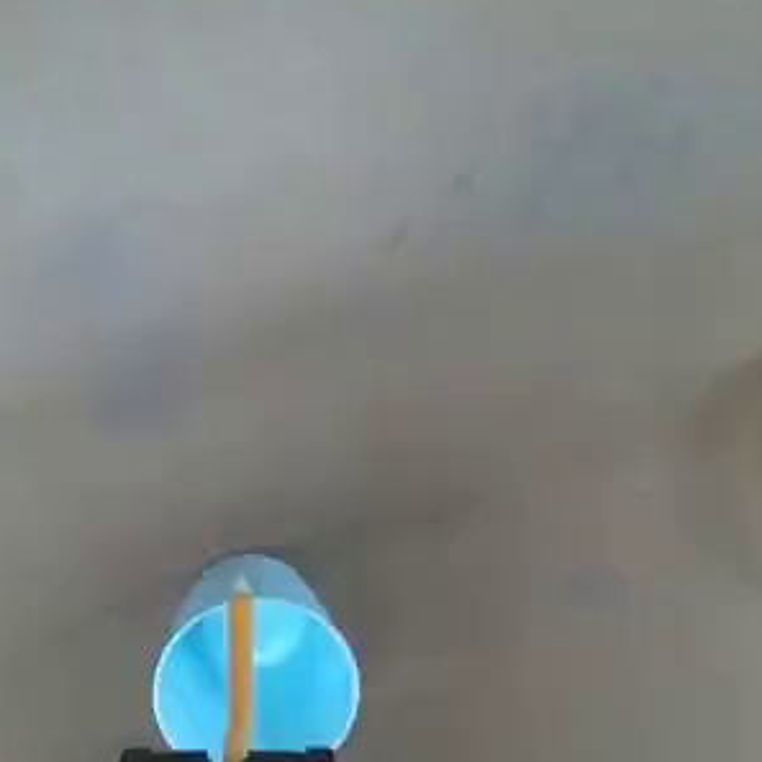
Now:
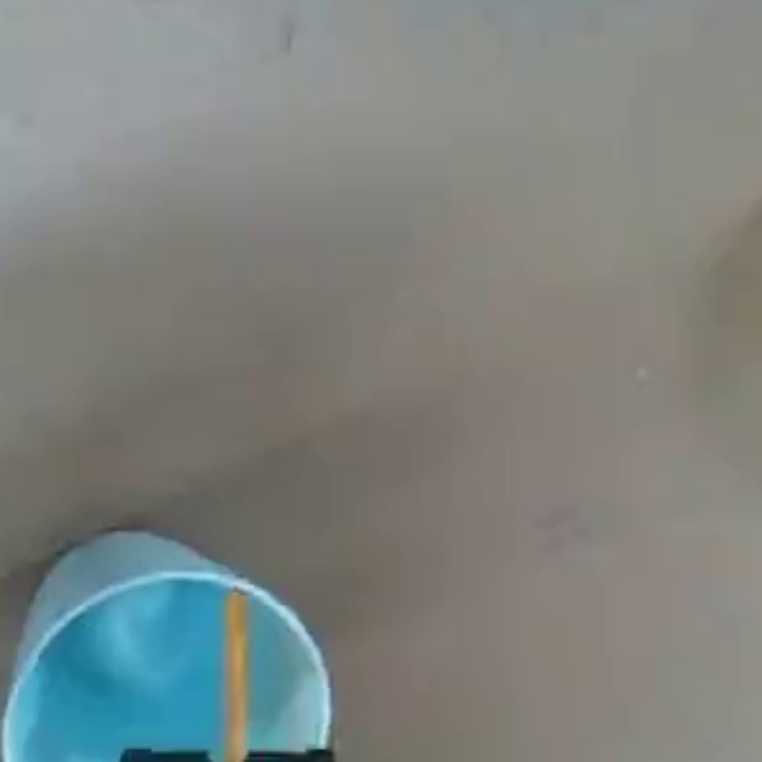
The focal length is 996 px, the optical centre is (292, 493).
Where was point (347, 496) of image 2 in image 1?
[412, 551]
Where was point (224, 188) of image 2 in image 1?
[345, 336]
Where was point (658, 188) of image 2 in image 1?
[658, 355]
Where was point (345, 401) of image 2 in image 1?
[416, 485]
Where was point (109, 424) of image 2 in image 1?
[252, 484]
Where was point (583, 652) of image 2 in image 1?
[583, 690]
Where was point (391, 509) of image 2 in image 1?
[443, 564]
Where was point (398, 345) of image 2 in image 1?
[457, 449]
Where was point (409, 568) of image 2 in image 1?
[453, 608]
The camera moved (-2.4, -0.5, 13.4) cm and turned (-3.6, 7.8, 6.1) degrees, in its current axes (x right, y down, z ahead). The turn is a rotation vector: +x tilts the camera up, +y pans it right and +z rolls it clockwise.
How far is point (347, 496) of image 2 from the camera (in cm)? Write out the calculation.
Match in image 1: (412, 551)
Lens distortion: small
Without the rotation = (412, 551) rotated by (3.6, -7.8, -6.1) degrees = (278, 482)
Shift in x = 278 - 347 = -69 px
Pixels from centre = 278 - 292 = -14 px
Depth = (focal length × move right - pixels from centre × move ahead) / shift = (996 × (-2.4) - (-14) × 13.4) / (-69) = (-2390.4 - (-187.6)) / (-69) = -2202.8 / (-69) = 31.9 cm
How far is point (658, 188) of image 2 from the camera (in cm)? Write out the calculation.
Match in image 1: (658, 355)
Lens distortion: small
Without the rotation = (658, 355) rotated by (3.6, -7.8, -6.1) degrees = (495, 267)
Shift in x = 495 - 658 = -163 px
Pixels from centre = 495 - 292 = 203 px
Depth = (focal length × move right - pixels from centre × move ahead) / shift = (996 × (-2.4) - 203 × 13.4) / (-163) = (-2390.4 - 2720.2) / (-163) = -5110.6 / (-163) = 31.4 cm
